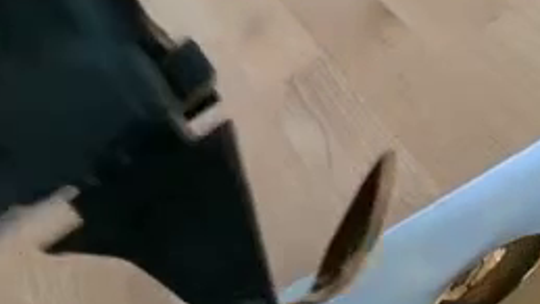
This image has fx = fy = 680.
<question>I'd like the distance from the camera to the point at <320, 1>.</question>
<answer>44.3cm, roughly.</answer>
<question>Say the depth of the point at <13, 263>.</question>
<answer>Maybe 39.6cm.</answer>
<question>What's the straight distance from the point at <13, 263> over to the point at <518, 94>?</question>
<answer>Looks like 29.5cm.</answer>
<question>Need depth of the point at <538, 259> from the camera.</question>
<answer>Maybe 24.8cm.</answer>
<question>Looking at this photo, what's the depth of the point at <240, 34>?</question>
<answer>About 45.2cm from the camera.</answer>
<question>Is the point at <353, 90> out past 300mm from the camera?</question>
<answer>Yes</answer>
